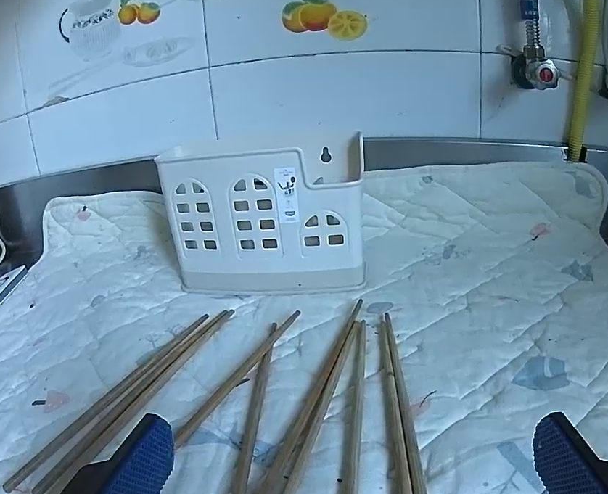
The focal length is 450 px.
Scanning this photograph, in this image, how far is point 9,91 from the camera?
582 millimetres

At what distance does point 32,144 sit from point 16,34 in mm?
187

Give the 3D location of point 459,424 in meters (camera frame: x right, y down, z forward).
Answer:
(0.098, 0.112, 0.255)

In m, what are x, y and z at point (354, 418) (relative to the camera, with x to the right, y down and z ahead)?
(0.031, 0.110, 0.271)

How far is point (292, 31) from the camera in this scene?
49.3 centimetres

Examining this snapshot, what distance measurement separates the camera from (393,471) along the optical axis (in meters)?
0.23

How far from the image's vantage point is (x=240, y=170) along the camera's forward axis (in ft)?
1.28

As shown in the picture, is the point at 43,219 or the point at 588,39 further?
the point at 43,219

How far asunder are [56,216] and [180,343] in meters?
0.39

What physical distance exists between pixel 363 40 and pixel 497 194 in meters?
0.24

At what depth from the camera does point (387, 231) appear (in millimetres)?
532

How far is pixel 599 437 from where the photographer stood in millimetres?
218

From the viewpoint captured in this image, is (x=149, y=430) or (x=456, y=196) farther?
(x=456, y=196)

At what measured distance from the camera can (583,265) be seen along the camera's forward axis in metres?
0.42

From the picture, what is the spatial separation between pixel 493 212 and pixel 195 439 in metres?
0.41

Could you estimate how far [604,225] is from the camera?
484 millimetres

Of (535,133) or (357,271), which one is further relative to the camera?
(535,133)
